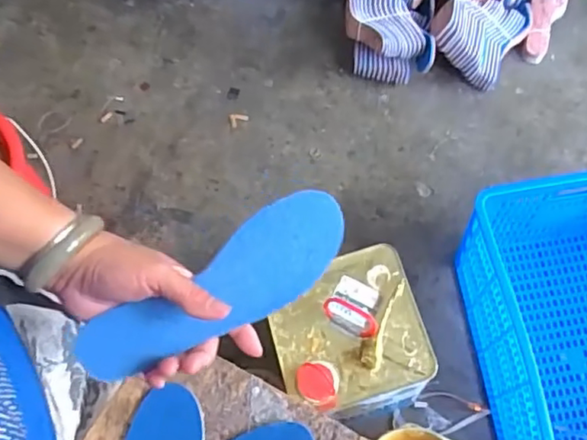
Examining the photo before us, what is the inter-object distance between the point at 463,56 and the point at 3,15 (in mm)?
1292

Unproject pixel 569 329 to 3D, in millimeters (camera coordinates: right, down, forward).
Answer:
(606, 239, 1281)

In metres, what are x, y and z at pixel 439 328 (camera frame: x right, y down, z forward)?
(0.325, 0.240, 1.320)

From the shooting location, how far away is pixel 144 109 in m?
1.625

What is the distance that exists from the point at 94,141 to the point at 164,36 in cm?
36.3

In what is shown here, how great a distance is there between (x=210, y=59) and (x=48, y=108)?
448mm

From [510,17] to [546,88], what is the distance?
8.26 inches

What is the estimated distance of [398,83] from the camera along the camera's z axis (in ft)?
5.078

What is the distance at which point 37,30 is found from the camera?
175.3 centimetres

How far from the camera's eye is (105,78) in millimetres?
1645

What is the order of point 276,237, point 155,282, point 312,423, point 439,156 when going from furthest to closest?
point 439,156, point 312,423, point 276,237, point 155,282

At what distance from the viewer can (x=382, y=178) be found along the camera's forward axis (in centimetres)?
147.7

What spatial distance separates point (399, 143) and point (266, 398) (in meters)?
1.022

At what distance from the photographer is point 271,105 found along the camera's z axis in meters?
1.586

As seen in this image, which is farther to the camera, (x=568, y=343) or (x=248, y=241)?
(x=568, y=343)

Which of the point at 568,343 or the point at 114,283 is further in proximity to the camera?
the point at 568,343

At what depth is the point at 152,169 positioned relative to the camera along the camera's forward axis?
1.565m

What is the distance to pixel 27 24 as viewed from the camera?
5.800 ft

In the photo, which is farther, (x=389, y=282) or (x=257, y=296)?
(x=389, y=282)

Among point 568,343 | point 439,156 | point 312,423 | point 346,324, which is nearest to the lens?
point 312,423

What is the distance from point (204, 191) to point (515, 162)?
0.786 m

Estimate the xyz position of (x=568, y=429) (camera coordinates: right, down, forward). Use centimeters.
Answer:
(56.7, 43.2, 120.7)

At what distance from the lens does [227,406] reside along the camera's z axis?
612 mm
